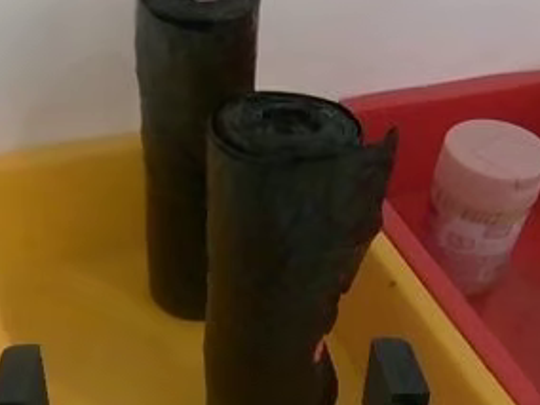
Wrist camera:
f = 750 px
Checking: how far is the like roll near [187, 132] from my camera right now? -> 29.8 centimeters
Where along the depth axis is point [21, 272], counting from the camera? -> 37.9 centimeters
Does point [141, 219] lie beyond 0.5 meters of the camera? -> nope
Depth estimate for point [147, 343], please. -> 35.8 centimeters
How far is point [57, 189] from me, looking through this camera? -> 36.4 centimeters
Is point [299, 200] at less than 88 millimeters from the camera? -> nope
